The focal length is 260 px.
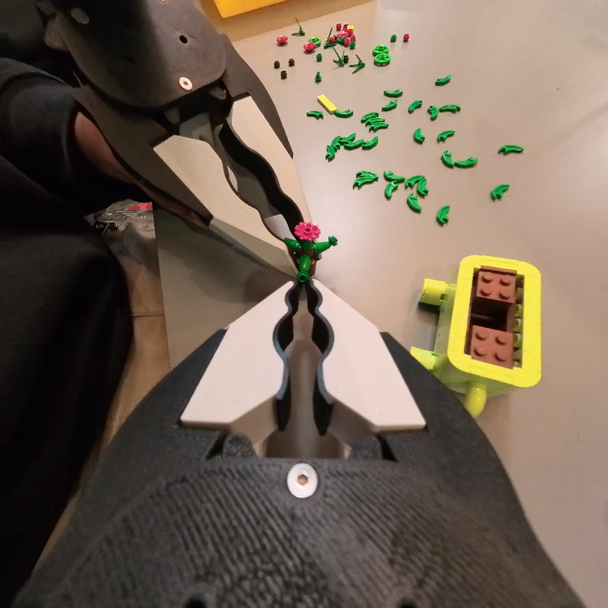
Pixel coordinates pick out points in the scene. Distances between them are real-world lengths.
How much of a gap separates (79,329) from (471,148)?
1.118 ft

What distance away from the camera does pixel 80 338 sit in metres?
0.168

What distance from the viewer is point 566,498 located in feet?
0.404

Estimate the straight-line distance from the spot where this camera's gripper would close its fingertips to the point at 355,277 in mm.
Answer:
50

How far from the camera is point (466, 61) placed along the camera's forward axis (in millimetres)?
285

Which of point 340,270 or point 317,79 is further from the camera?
point 317,79

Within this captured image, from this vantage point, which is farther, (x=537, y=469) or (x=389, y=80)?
(x=389, y=80)

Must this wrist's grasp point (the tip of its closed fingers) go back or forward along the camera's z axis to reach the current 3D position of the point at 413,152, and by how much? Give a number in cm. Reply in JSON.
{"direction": "forward", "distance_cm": 8.1}

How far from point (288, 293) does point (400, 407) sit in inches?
2.65

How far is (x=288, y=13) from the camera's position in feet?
1.248

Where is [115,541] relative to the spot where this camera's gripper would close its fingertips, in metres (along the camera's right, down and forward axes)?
(-0.031, 0.054, -0.110)

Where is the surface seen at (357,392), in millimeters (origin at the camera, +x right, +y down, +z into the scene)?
(15, 25, 72)

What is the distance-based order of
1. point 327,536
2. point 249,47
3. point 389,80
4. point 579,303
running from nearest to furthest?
1. point 327,536
2. point 579,303
3. point 389,80
4. point 249,47

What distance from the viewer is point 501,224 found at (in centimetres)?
19.2

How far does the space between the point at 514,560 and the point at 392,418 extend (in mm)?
29

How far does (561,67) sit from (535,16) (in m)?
0.116

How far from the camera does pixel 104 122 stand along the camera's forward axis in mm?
114

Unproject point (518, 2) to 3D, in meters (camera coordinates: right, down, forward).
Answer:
(0.276, -0.388, 0.328)

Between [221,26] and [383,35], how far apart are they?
24.4 cm

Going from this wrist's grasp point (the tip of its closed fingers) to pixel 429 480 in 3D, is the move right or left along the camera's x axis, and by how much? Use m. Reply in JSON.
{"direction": "right", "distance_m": 0.025}

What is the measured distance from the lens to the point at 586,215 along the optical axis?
7.39 inches

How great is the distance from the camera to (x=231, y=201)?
13.8 cm

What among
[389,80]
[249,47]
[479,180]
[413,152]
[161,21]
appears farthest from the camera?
[249,47]

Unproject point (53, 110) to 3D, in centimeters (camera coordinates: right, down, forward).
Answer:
(-17.9, -13.8, 18.2)

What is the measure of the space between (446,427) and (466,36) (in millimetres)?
458

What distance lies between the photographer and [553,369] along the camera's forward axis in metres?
0.147

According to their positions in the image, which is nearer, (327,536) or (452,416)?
(327,536)
